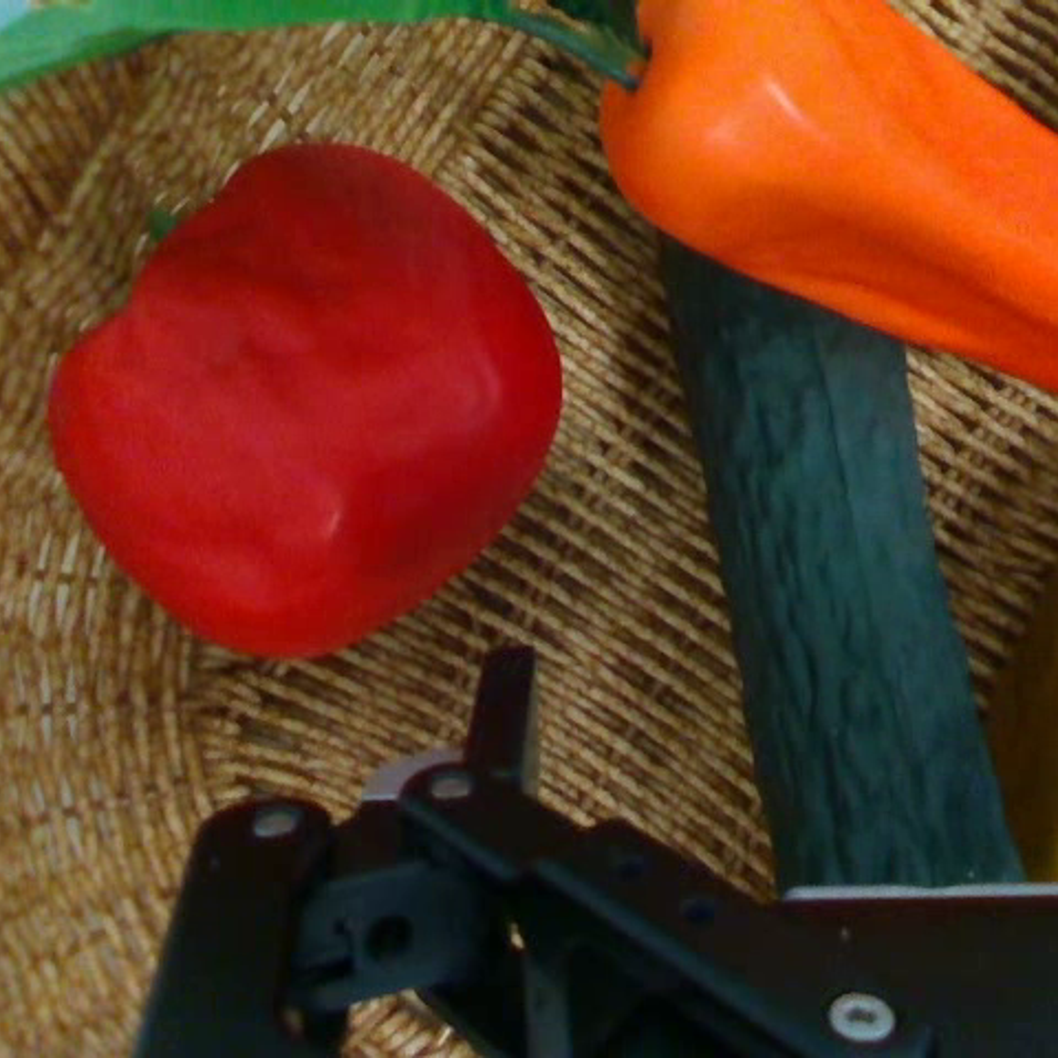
Input: If the picture loses rows of pixels from its top, does the red bell pepper at (300, 395) outlast the long dark green cucumber at (829, 640)?
Output: no
Input: Would a rightward swipe starting at the red bell pepper at (300, 395), as seen by the camera, head toward the long dark green cucumber at (829, 640)?
Output: yes
Input: If the image is turned a quarter turn clockwise, does the long dark green cucumber at (829, 640) end up higher or lower than the red bell pepper at (300, 395)?
Output: lower
